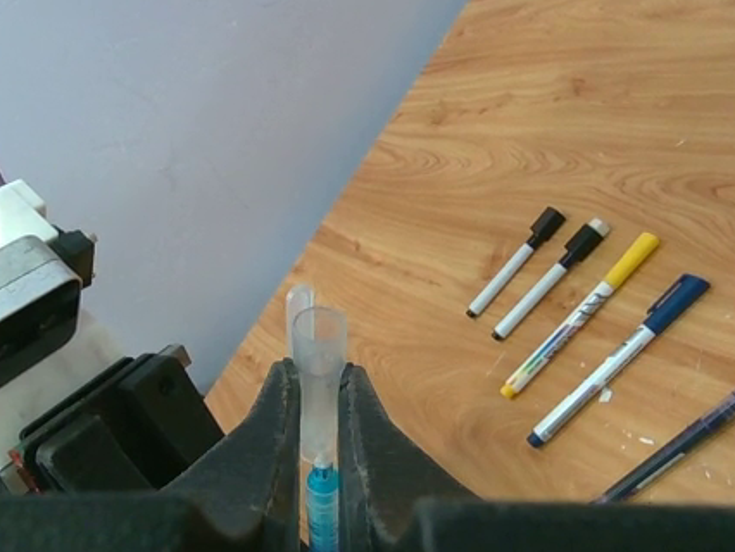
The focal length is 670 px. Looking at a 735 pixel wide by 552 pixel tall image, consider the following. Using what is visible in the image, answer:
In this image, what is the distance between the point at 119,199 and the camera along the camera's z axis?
76.5cm

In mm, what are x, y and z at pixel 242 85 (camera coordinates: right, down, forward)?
(-151, -229, 804)

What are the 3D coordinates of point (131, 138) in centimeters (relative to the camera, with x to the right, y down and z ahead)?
(-27.1, -15.7, 75.8)

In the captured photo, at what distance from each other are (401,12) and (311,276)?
375 mm

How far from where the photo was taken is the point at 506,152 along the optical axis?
2.048 ft

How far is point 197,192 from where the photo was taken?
0.805 m

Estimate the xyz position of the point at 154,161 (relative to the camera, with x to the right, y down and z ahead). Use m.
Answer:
(-0.250, -0.134, 0.774)

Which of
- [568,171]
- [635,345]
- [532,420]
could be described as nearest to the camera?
[635,345]

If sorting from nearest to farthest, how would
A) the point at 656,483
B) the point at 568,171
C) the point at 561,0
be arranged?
the point at 656,483 < the point at 568,171 < the point at 561,0

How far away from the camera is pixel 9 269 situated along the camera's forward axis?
0.200m

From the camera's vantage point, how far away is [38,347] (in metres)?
0.217

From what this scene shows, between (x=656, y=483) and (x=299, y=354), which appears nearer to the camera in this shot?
(x=299, y=354)

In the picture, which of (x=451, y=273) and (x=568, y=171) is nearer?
(x=568, y=171)

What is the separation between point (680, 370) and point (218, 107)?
59.8 centimetres

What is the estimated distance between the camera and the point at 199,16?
76.4cm

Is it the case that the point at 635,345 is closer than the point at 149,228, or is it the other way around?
the point at 635,345

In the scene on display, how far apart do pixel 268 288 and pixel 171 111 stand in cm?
25.2

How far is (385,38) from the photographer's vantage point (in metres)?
0.877

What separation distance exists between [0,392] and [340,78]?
0.713 m

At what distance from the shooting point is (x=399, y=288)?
62.9cm

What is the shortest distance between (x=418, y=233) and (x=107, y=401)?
1.513 ft

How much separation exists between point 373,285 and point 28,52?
0.441 m

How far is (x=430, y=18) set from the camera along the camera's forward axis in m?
0.901
